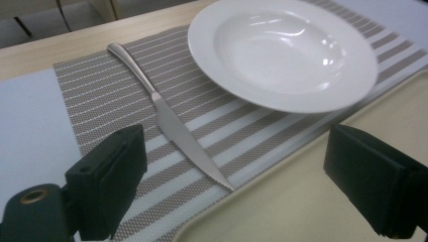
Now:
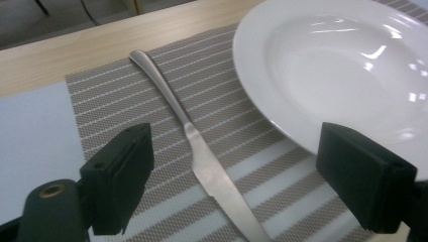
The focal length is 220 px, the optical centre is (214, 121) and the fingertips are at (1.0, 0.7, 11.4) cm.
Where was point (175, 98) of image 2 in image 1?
[145, 76]
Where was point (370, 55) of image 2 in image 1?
[295, 37]
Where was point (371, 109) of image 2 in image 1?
[298, 74]
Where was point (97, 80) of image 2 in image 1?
[80, 66]
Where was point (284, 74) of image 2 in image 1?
[231, 55]
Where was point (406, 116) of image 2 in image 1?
[322, 75]
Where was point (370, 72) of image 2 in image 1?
[296, 48]
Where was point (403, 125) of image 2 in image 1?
[321, 81]
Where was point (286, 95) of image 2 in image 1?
[233, 68]
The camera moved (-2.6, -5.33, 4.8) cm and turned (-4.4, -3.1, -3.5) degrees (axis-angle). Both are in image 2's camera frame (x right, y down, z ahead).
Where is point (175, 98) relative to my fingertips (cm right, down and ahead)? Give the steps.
Same point in image 1: (145, 76)
Lens distortion: small
Corrected for the turn = (145, 76) rotated by (4.4, 3.1, 3.5) degrees = (160, 55)
Shift in y = 55 - 98 = -43 px
Pixels from centre = 55 - 121 = -66 px
Depth = (focal length * move down - pixels from centre * move ahead) / shift = (220 * (-5.33) - (-66) * 4.8) / (-43) = (-1172.6 - (-316.8)) / (-43) = -855.8 / (-43) = 19.9 cm
Right of the camera = (x - centre x) * depth / focal length = (175 - 214) * 19.9 / 220 = -3.5 cm
Down from the camera = (y - centre y) * depth / focal length = (98 - 121) * 19.9 / 220 = -2.1 cm
From the fingertips = (right, down, depth) - fingertips = (-3.5, -2.1, 19.9) - (1.0, 0.7, 11.4) = (-4.5, -2.8, 8.5) cm
Between the fingers? no
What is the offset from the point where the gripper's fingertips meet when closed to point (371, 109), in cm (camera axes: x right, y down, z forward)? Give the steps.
Same point in image 1: (298, 74)
Lens distortion: small
Corrected for the turn = (298, 74) rotated by (4.4, 3.1, 3.5) degrees = (317, 61)
Shift in x = 317 - 371 = -54 px
Pixels from centre = 317 - 214 = 103 px
Depth = (focal length * move right - pixels from centre * move ahead) / shift = (220 * (-2.6) - 103 * 4.8) / (-54) = (-572 - 494.4) / (-54) = -1066.4 / (-54) = 19.7 cm
Right of the camera ≈ 14.3 cm
Down from the camera ≈ -1.1 cm
From the fingertips = (right, down, depth) - fingertips = (14.3, -1.1, 19.7) - (1.0, 0.7, 11.4) = (13.3, -1.8, 8.3) cm
Between the fingers? no
